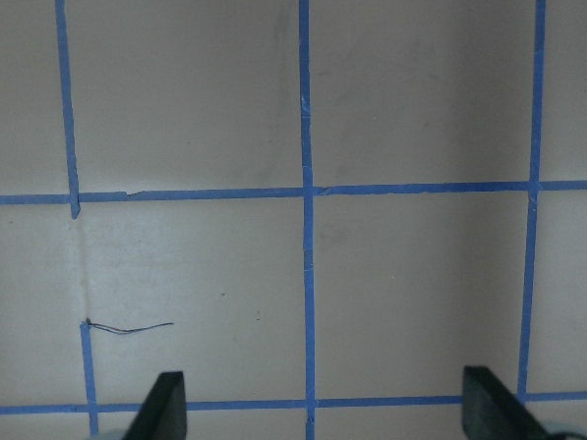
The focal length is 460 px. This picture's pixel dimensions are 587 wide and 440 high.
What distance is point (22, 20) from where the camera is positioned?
0.450 meters

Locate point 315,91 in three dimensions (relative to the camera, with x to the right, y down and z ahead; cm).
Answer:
(2.2, -13.1, 46.6)

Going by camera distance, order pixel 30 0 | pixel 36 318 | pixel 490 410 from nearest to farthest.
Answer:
pixel 490 410
pixel 30 0
pixel 36 318

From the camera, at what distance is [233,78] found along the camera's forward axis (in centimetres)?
46.3

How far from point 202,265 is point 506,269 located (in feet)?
1.081

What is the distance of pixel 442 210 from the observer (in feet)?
1.599

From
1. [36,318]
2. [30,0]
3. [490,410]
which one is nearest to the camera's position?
[490,410]

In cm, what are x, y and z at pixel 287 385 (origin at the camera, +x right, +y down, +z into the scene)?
(-0.7, 18.5, 51.4)

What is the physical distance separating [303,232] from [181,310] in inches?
6.25

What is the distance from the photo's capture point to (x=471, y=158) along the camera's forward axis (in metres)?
0.480

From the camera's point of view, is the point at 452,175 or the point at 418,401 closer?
the point at 452,175

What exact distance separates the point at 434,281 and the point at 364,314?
84 millimetres

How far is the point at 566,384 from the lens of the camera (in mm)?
520

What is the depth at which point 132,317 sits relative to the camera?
0.499 meters

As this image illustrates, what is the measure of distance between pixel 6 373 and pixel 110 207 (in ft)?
0.742

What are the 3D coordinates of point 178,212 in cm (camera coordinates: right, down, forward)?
(-12.2, -0.8, 48.3)

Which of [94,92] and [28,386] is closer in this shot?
[94,92]

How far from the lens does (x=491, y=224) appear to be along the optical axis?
491 millimetres

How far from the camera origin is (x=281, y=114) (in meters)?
0.469

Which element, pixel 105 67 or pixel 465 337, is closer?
pixel 105 67

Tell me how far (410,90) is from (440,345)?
0.911ft

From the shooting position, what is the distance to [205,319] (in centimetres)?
50.1

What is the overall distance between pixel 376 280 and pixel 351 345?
78mm
